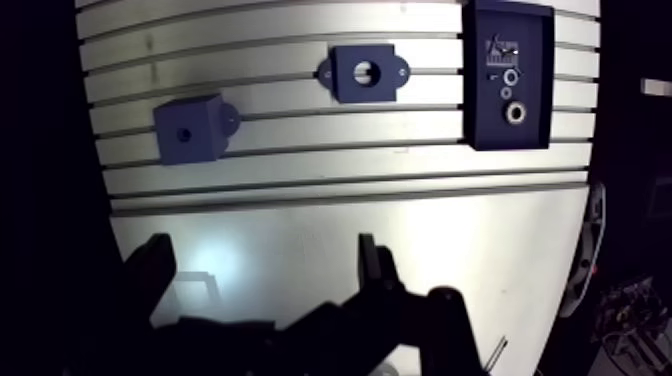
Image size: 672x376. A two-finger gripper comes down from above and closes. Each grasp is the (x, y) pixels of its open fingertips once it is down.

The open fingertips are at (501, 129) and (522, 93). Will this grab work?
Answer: Yes

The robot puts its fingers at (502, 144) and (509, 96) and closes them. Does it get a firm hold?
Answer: No

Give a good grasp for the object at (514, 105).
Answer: [[506, 130], [520, 93]]

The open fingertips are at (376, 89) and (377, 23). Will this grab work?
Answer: No

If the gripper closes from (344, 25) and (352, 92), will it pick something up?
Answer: No

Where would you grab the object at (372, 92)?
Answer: [[354, 39], [357, 106]]

